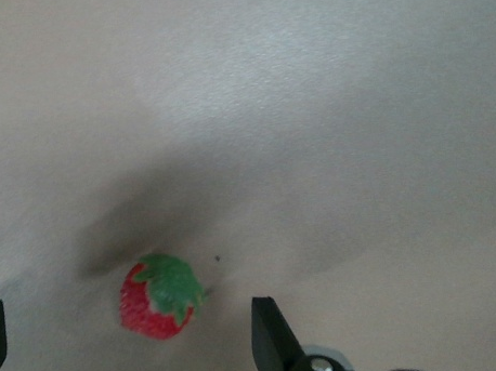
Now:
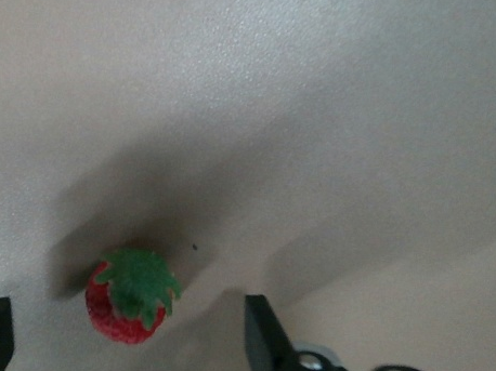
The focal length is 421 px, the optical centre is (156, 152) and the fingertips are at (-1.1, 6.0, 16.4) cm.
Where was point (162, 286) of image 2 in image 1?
[192, 288]
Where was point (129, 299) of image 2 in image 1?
[164, 297]
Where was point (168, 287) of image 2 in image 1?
[196, 289]
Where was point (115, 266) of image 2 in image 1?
[152, 268]
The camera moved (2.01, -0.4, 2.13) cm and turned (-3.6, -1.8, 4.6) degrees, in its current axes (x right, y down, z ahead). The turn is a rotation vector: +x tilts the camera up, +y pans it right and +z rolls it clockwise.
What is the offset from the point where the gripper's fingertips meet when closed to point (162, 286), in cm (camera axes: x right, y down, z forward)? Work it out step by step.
Same point in image 1: (192, 288)
Lens distortion: small
Without the rotation = (192, 288) rotated by (3.6, 1.8, -4.6) degrees = (214, 256)
Disparity in x = 214 − 162 = 52 px
Pixels from centre = 214 − 156 = 58 px
Depth = (focal length × move right − pixels from centre × move ahead) ÷ disparity = (421 × 2.01 − 58 × 2.13) ÷ 52 = (846.21 − 123.54) ÷ 52 = 722.67 ÷ 52 = 13.9 cm
Right of the camera = (x − centre x) × depth ÷ focal length = (162 − 156) × 13.9 ÷ 421 = 0.2 cm
Down from the camera = (y − centre y) × depth ÷ focal length = (286 − 152) × 13.9 ÷ 421 = 4.4 cm
From the fingertips = (right, down, depth) − fingertips = (0.2, 4.4, 13.9) − (-1.1, 6.0, 16.4) = (1.3, -1.6, -2.5) cm
Would closing now pinch that exact spot? maybe
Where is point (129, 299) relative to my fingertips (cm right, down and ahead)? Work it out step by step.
Same point in image 1: (164, 297)
Lens distortion: small
Without the rotation = (164, 297) rotated by (3.6, 1.8, -4.6) degrees = (187, 267)
Disparity in x = 187 − 129 = 58 px
Pixels from centre = 187 − 156 = 31 px
Depth = (focal length × move right − pixels from centre × move ahead) ÷ disparity = (421 × 2.01 − 31 × 2.13) ÷ 58 = (846.21 − 66.03) ÷ 58 = 780.18 ÷ 58 = 13.5 cm
Right of the camera = (x − centre x) × depth ÷ focal length = (129 − 156) × 13.5 ÷ 421 = -0.9 cm
Down from the camera = (y − centre y) × depth ÷ focal length = (299 − 152) × 13.5 ÷ 421 = 4.7 cm
From the fingertips = (right, down, depth) − fingertips = (-0.9, 4.7, 13.5) − (-1.1, 6.0, 16.4) = (0.2, -1.3, -2.9) cm
Would closing now pinch that exact spot? maybe
